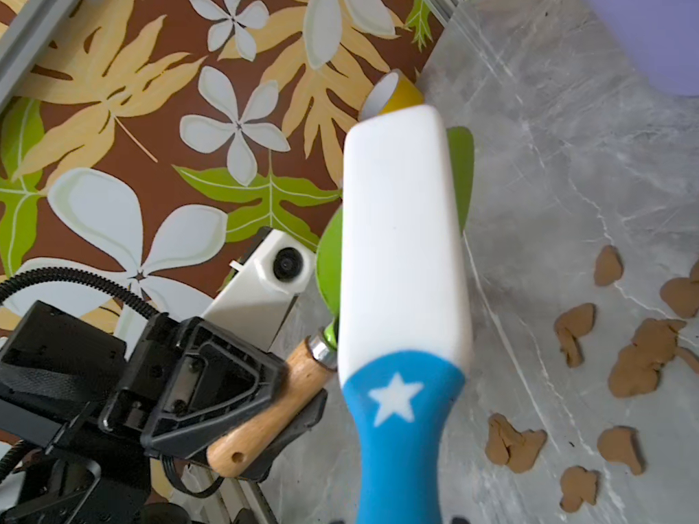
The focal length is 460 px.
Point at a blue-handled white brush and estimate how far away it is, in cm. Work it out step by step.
Location: (404, 329)
Opposite edges: (347, 401), (453, 402)
Size in pixels = √((453 − 347)² + (402 − 401)²) = 106 px
True size ≈ 2.4 cm
Depth = focal length × true size / size in pixels = 460 × 2.4 / 106 = 10.4 cm
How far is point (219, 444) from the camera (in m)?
0.233
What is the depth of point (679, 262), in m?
0.296
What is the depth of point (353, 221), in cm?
13.4
